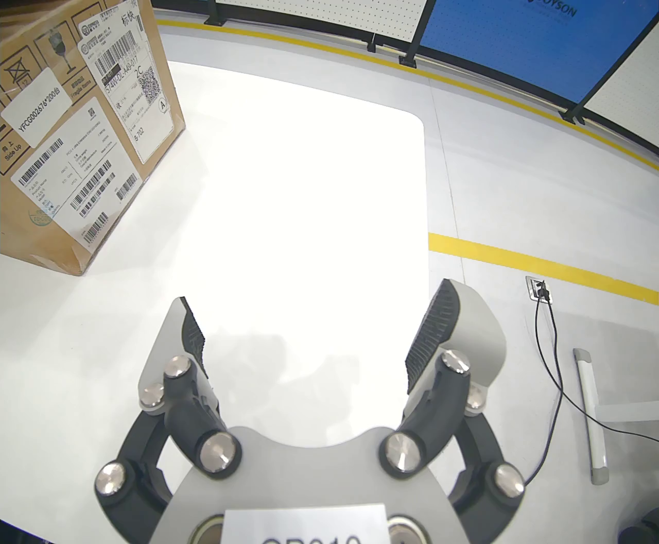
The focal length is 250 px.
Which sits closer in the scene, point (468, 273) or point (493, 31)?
point (468, 273)

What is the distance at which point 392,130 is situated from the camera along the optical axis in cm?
39.9

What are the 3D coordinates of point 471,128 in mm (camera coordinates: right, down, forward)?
(991, -951, 1535)

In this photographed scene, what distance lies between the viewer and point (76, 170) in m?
0.201

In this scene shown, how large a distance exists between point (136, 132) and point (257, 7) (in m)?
2.279

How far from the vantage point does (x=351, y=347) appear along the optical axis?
0.237 m

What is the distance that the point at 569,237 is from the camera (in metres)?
1.216

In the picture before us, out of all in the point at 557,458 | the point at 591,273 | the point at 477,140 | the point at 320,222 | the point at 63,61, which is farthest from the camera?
the point at 477,140

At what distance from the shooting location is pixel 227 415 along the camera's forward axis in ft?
0.660

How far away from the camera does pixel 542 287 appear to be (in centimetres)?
102.7

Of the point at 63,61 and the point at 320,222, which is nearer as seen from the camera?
the point at 63,61

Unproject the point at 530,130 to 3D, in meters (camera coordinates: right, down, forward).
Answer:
(1.527, -1.051, 1.659)

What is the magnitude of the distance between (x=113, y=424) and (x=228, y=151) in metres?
0.315

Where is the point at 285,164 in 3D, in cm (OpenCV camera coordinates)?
(-4.6, -14.8, 33.3)

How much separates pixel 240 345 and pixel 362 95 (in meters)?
1.798

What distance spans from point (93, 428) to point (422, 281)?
31.8 centimetres

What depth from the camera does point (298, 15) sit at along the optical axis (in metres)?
1.670

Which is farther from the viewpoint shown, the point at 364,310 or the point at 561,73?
the point at 561,73

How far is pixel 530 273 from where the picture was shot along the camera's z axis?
3.523 feet

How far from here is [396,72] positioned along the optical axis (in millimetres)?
1719

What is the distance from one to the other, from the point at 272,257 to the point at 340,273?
7.4 cm

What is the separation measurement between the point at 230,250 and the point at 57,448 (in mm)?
206

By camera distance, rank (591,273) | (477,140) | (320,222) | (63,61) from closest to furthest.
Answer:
(63,61)
(320,222)
(591,273)
(477,140)
